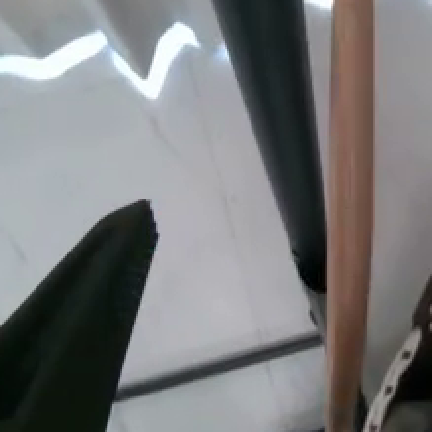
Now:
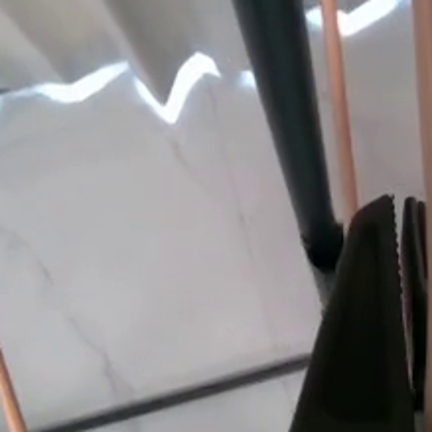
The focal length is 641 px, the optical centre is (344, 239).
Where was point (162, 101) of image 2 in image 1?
[142, 75]
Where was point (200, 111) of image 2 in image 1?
[181, 85]
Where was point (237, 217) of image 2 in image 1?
[220, 198]
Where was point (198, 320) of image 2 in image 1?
[179, 304]
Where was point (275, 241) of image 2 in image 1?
[259, 223]
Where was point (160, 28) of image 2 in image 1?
out of view
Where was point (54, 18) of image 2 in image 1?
out of view
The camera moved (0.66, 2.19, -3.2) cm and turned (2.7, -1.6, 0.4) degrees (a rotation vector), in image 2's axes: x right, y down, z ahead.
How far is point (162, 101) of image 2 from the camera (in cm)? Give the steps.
In image 1: (142, 75)
Lens distortion: small
Without the rotation = (142, 75) rotated by (-2.7, 1.6, -0.4) degrees = (163, 109)
Parallax in y = 109 - 101 = 8 px, too small to triangulate
Depth by eye ≈ 122.3 cm
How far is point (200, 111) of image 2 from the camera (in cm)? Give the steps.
In image 1: (181, 85)
Lens distortion: small
Without the rotation = (181, 85) rotated by (-2.7, 1.6, -0.4) degrees = (201, 119)
Parallax in y = 119 - 111 = 8 px, too small to triangulate
Depth by eye ≈ 123.2 cm
